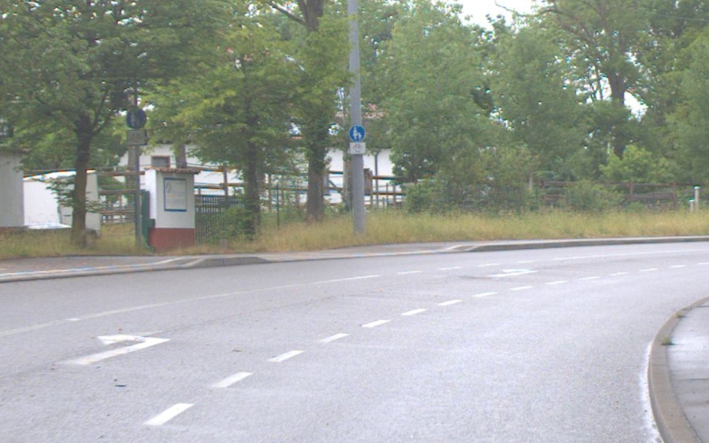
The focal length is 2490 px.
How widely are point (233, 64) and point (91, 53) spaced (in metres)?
16.0

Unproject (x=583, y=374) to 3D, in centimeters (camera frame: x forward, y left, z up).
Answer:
(2152, -198, -131)

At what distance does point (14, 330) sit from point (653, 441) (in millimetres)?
9606

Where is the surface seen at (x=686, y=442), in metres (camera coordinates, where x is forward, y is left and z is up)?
(15.32, -2.04, -1.35)

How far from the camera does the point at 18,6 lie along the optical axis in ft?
141

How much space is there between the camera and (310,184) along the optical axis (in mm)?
71264

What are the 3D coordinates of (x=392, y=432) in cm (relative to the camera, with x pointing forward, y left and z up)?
(1563, -24, -132)

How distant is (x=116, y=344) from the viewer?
22255 mm

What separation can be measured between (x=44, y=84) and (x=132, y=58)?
24.2 feet

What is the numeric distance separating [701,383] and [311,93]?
4105 cm

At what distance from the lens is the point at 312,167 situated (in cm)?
6550

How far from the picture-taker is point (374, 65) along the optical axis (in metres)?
63.3

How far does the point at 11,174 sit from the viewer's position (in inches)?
1977

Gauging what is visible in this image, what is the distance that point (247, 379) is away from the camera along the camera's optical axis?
758 inches

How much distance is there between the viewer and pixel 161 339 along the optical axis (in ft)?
77.4

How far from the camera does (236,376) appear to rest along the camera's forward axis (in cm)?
1939
